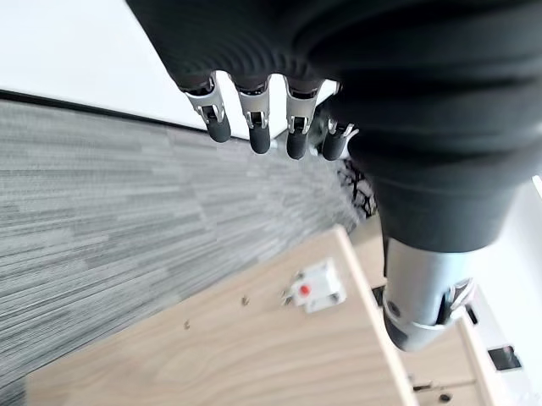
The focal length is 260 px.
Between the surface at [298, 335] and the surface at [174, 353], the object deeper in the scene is the surface at [174, 353].
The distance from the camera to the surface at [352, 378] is 0.208 meters.
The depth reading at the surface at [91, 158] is 0.926 meters.
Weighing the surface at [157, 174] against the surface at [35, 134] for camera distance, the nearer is the surface at [35, 134].
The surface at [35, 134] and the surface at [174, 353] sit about 0.904 meters from each other.
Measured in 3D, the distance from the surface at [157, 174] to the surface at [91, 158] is 0.247 meters.
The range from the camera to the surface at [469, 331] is 0.620 meters.
